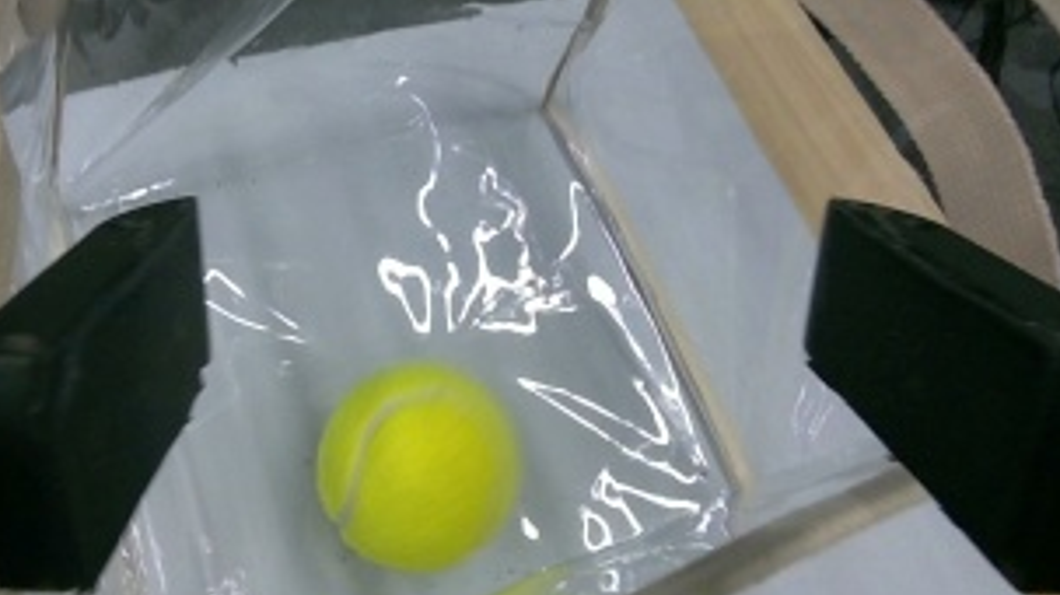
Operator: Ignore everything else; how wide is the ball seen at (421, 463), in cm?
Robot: 6.9 cm.
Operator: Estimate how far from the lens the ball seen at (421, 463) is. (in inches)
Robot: 9.7 in.
